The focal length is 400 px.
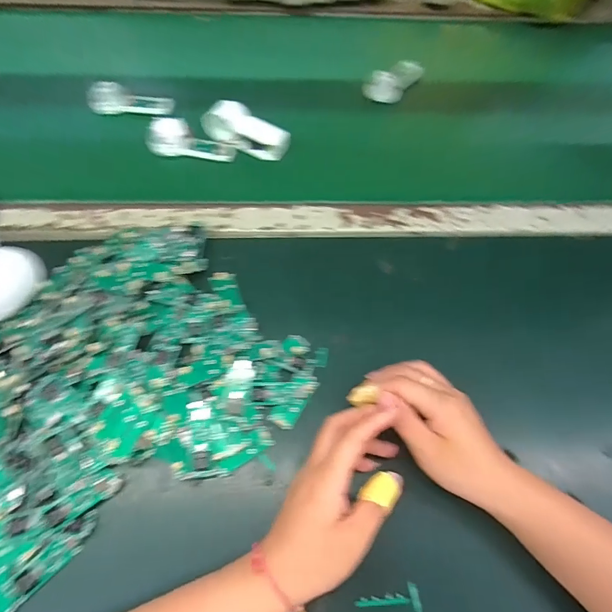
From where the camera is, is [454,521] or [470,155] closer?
[454,521]

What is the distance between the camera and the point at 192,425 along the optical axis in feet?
1.090

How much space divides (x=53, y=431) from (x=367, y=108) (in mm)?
716

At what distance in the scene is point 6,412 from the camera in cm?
31.7

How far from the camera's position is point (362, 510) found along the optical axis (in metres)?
0.271

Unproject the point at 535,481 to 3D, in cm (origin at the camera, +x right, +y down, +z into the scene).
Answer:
(17.4, 13.3, 30.6)

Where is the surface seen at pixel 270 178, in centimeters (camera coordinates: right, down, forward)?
(-7.0, -25.4, 80.6)

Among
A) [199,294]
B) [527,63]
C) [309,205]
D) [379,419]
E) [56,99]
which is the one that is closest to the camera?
[379,419]

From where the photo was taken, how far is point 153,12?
2.221 feet

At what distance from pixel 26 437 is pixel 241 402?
0.558ft

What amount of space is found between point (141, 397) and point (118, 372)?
0.120ft

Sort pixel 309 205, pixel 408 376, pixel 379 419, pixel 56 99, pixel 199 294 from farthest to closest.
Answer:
pixel 56 99, pixel 309 205, pixel 199 294, pixel 408 376, pixel 379 419

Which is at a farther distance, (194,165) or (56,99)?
(194,165)

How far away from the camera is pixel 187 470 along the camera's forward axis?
0.319m

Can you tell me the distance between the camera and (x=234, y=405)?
1.122 feet

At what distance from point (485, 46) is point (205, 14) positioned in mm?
477

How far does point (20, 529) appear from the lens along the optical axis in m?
0.303

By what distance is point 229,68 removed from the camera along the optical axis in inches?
29.77

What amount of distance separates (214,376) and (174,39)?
646 mm

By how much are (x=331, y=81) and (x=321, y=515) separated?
0.755 meters

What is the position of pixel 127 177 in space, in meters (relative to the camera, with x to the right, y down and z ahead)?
(-0.302, -0.216, 0.683)

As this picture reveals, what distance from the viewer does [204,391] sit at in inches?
13.88
